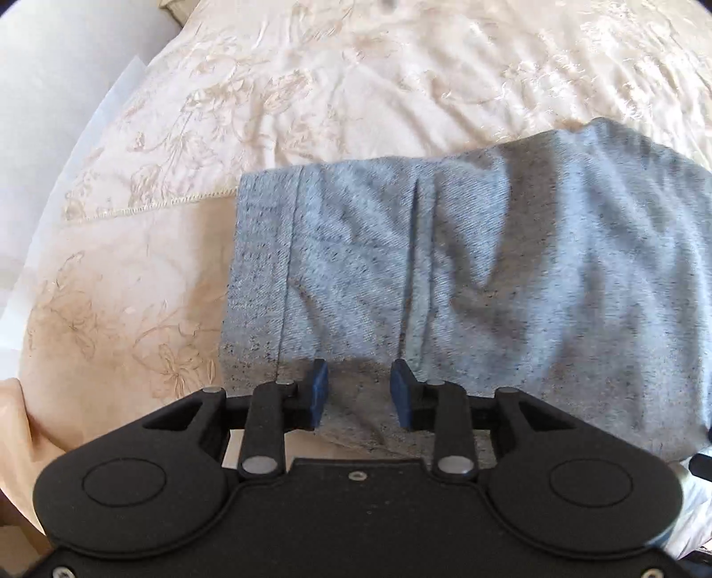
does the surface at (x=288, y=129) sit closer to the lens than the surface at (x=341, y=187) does no
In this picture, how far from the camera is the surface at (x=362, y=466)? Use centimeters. 6.1 cm
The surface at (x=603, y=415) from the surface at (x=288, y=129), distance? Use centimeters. 29.2 cm
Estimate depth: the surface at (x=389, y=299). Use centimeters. 15.7 cm
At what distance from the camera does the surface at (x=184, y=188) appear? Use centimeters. 25.0 cm
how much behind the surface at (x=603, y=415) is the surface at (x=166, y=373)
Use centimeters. 7.6 cm
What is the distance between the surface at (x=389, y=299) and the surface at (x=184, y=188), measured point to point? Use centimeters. 21.3 cm
